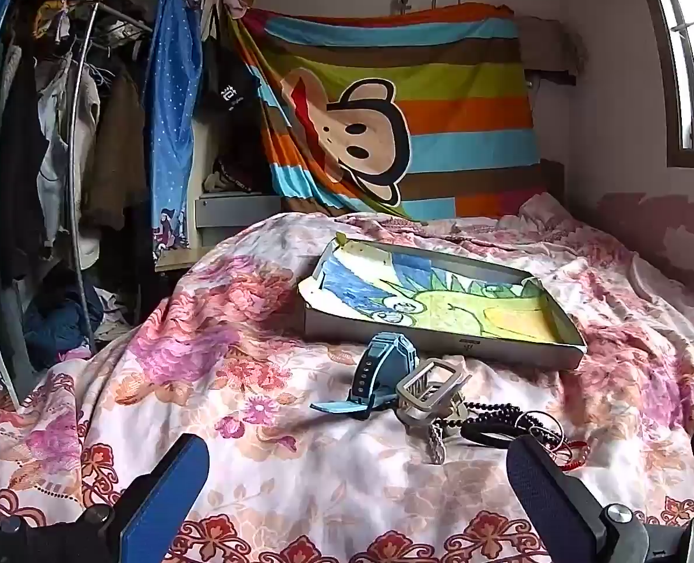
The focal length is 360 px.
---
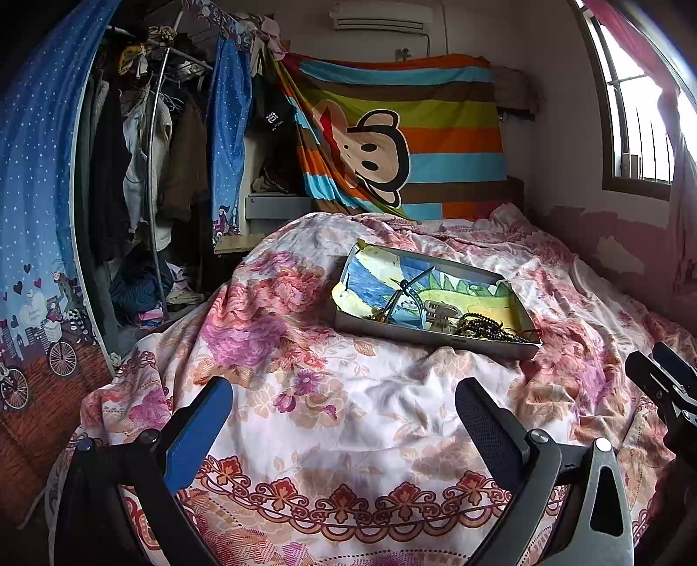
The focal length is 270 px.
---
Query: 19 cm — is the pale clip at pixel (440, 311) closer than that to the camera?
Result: no
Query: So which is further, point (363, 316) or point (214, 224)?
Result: point (214, 224)
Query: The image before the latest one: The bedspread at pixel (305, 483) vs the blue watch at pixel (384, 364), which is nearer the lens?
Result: the bedspread
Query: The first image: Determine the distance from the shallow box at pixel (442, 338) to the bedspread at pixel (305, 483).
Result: 22.4 cm
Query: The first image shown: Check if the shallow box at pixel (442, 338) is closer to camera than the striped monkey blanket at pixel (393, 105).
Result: yes
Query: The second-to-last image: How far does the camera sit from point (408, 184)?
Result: 176.0 cm
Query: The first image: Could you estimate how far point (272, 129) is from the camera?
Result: 139.0 cm
